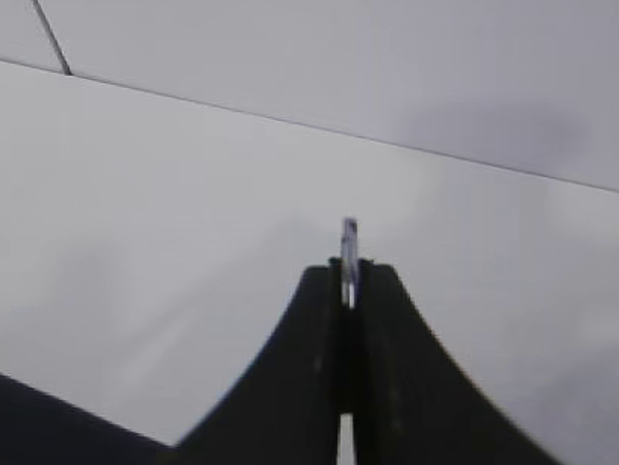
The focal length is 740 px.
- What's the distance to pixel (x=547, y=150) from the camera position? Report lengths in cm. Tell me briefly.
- By my estimate, pixel (x=547, y=150) is 40.9 cm from the camera.
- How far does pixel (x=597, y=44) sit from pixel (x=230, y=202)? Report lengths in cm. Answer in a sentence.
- Pixel (x=597, y=44) lies at a distance from pixel (x=230, y=202) of about 22.5 cm.
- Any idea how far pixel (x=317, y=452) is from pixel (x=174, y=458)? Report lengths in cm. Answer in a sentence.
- The real-world distance between pixel (x=317, y=452) and pixel (x=174, y=458) is approximately 1.3 cm.
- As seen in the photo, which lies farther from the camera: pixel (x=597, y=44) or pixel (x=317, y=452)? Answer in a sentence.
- Of pixel (x=597, y=44) and pixel (x=317, y=452), the one with the larger depth is pixel (x=597, y=44).
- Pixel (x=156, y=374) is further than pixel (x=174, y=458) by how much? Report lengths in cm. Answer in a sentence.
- Pixel (x=156, y=374) sits deeper in the scene than pixel (x=174, y=458), by 30.9 cm.
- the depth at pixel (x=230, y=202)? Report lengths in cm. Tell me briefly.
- The range from the camera to pixel (x=230, y=202) is 45.0 cm.
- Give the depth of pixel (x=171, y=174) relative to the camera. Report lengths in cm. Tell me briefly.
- Pixel (x=171, y=174) appears at a camera distance of 47.3 cm.
